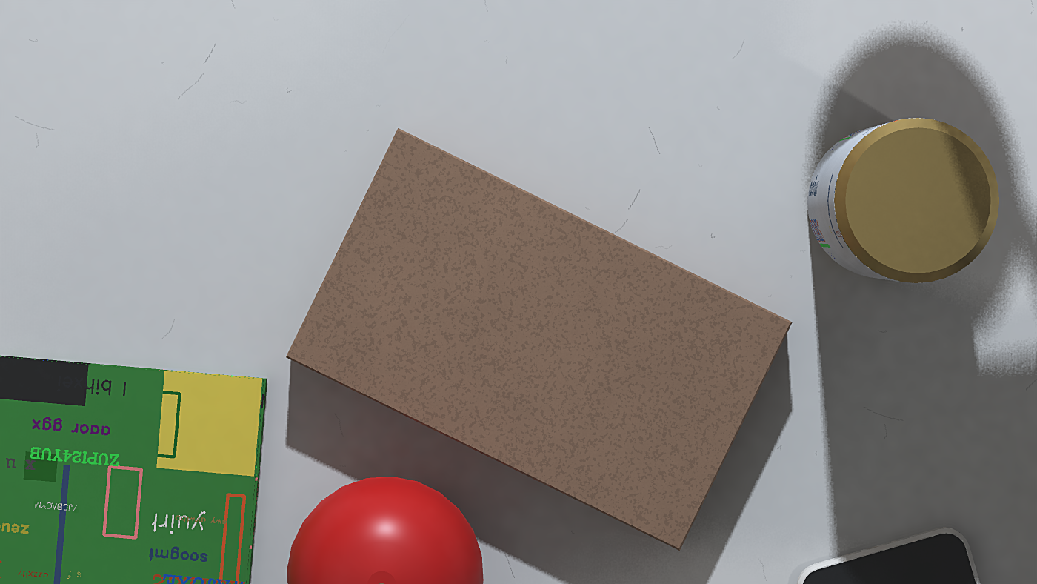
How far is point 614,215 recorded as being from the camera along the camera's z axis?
53.58 inches

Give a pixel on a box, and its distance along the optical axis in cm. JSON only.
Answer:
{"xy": [538, 339], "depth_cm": 132.9}

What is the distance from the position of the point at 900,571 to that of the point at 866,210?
0.641 ft

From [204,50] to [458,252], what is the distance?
146 mm

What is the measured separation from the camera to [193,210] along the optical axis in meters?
1.36

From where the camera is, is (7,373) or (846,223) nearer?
(846,223)

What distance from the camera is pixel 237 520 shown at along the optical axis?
1354 mm

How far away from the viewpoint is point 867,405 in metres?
1.36

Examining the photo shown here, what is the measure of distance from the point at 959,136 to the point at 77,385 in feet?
1.31

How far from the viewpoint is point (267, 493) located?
1.36 m

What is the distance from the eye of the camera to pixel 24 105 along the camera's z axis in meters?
1.36

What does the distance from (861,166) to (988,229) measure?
5.7 cm

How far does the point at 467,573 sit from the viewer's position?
4.279 feet

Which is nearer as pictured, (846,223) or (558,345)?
(846,223)

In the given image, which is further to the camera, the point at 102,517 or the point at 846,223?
the point at 102,517

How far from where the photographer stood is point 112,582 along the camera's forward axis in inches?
53.32

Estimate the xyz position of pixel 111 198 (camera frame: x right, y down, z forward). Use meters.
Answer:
(-0.178, -0.041, 1.360)

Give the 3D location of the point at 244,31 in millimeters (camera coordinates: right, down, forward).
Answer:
(-120, -114, 1359)
